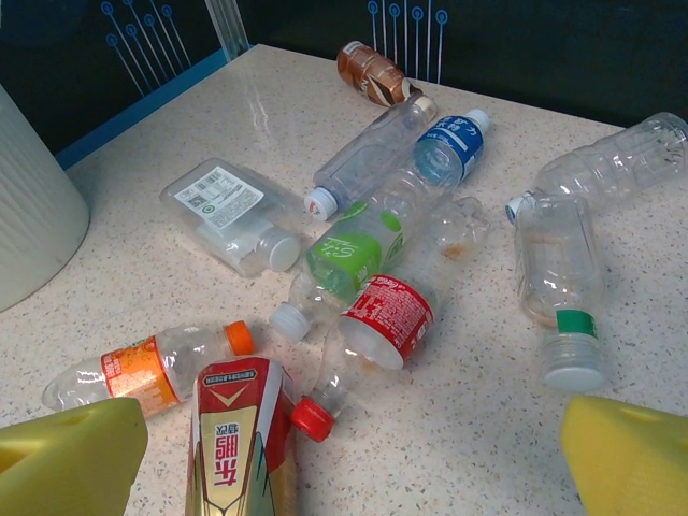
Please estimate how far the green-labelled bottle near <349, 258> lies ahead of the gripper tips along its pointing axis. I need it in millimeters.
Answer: 249 millimeters
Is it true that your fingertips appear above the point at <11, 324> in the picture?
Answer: No
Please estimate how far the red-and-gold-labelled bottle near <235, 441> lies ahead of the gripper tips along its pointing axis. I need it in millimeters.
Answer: 117 millimeters
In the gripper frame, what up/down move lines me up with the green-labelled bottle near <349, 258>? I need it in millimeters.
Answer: Down: 81 millimeters
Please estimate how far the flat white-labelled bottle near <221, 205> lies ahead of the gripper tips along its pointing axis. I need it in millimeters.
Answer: 340 millimeters
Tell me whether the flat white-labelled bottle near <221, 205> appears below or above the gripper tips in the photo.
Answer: Above
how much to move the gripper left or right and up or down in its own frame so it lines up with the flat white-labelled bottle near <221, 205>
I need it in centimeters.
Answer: Left: 12.8 centimeters / down: 6.5 centimeters
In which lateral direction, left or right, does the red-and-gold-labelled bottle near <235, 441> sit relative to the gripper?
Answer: Left
